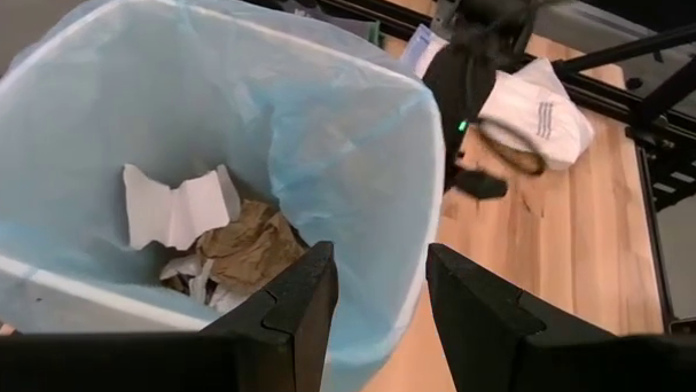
### Less than 10 cm between the lens and the point at 84,17? Return a boolean.
false

### As seen in the photo, which lies farther from the camera: the point at 122,203 or the point at 687,72?
the point at 687,72

### How far is the point at 210,140 from where the picture was taken (centimetres)? Roughly is fine.
about 30 cm

### Let me check the distance from the point at 210,140 to the point at 367,133. [centimetres] Roughly is fine.
about 13 cm

### Estimate the distance from the camera to the point at 62,208. [centimetres] Roughly is fine.
about 22 cm

### How far back from the lens is the point at 367,133 (centimetres)? Roughly is fine.
about 26 cm

